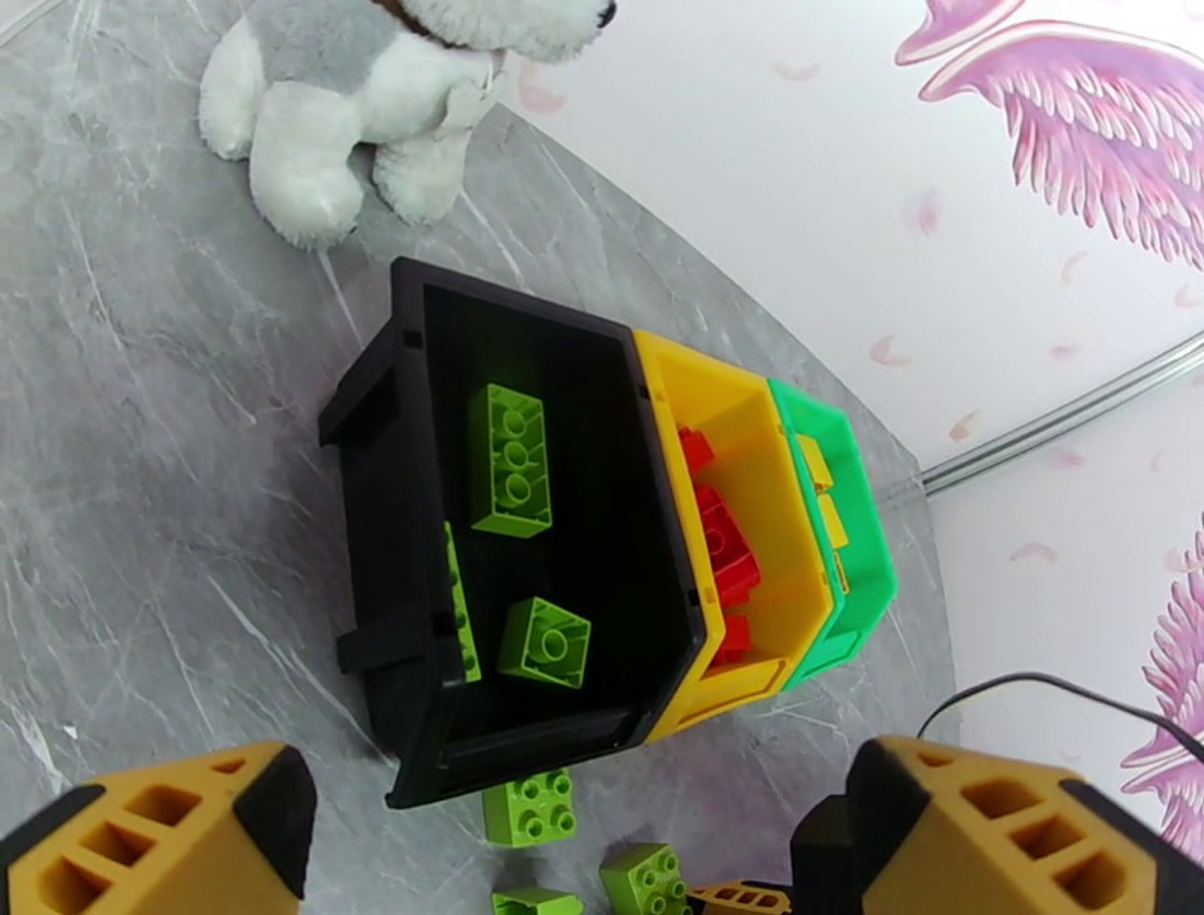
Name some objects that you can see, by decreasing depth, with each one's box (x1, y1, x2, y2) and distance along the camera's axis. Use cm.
- yellow toy block: [798, 435, 834, 494], 42.4 cm
- green plastic bin: [769, 379, 897, 689], 41.6 cm
- yellow toy block: [817, 494, 849, 549], 41.0 cm
- red toy block: [679, 427, 715, 477], 36.7 cm
- yellow plastic bin: [635, 331, 834, 740], 35.8 cm
- red toy block: [710, 616, 752, 667], 32.4 cm
- red toy block: [695, 485, 762, 608], 32.0 cm
- green toy block: [470, 384, 552, 539], 27.4 cm
- green toy block: [500, 597, 591, 689], 25.4 cm
- green toy block: [600, 844, 692, 915], 24.4 cm
- green toy block: [483, 769, 576, 847], 22.5 cm
- gray white plush dog: [199, 0, 616, 248], 20.5 cm
- black plastic bin: [321, 259, 704, 808], 16.8 cm

